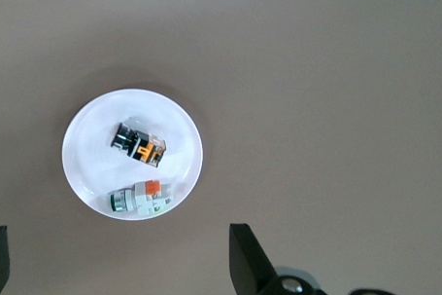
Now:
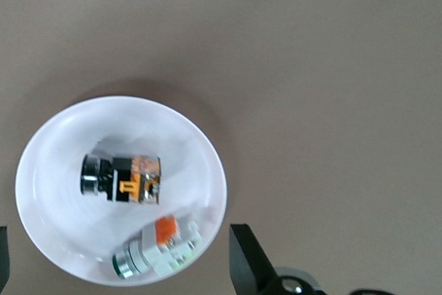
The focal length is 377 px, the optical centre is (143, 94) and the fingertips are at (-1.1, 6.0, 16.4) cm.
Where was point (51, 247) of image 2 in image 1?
[72, 177]
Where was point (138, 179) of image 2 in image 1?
[151, 148]
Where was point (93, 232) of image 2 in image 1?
[101, 176]
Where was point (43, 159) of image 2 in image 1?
[88, 118]
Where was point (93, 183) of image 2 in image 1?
[122, 141]
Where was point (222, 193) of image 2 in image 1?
[196, 175]
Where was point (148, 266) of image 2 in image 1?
[134, 207]
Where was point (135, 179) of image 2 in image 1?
[149, 147]
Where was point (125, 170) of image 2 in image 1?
[145, 140]
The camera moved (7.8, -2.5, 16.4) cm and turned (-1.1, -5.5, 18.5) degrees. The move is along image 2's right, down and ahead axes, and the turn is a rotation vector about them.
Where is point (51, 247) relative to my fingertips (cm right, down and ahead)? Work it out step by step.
In image 1: (72, 177)
Lens distortion: small
With the camera's turn undone = (72, 177) rotated by (1.1, 5.5, -18.5) degrees = (137, 181)
Disparity in x = 137 - 51 = 86 px
Pixels from centre = 137 - 143 = -6 px
Depth = (focal length * move right - pixels from centre * move ahead) / disparity = (377 * 7.8 - (-6) * 16.4) / 86 = (2940.6 - (-98.4)) / 86 = 3039 / 86 = 35.3 cm
Right of the camera = (x - centre x) * depth / focal length = (51 - 143) * 35.3 / 377 = -8.6 cm
Down from the camera = (y - centre y) * depth / focal length = (247 - 94) * 35.3 / 377 = 14.3 cm
Offset = (right, down, depth) - fingertips = (-8.6, 14.3, 35.3) - (-1.1, 6.0, 16.4) = (-7.5, 8.3, 18.9) cm
Between the fingers? no
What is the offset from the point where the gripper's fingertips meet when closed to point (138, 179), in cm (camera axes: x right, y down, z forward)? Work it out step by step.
In image 1: (151, 148)
Lens distortion: small
With the camera's turn undone = (151, 148) rotated by (1.1, 5.5, -18.5) degrees = (202, 130)
Disparity in x = 202 - 138 = 64 px
Pixels from centre = 202 - 143 = 59 px
Depth = (focal length * move right - pixels from centre * move ahead) / disparity = (377 * 7.8 - 59 * 16.4) / 64 = (2940.6 - 967.6) / 64 = 1973 / 64 = 30.8 cm
Right of the camera = (x - centre x) * depth / focal length = (138 - 143) * 30.8 / 377 = -0.4 cm
Down from the camera = (y - centre y) * depth / focal length = (179 - 94) * 30.8 / 377 = 6.9 cm
Offset = (right, down, depth) - fingertips = (-0.4, 6.9, 30.8) - (-1.1, 6.0, 16.4) = (0.7, 0.9, 14.4) cm
Between the fingers? no
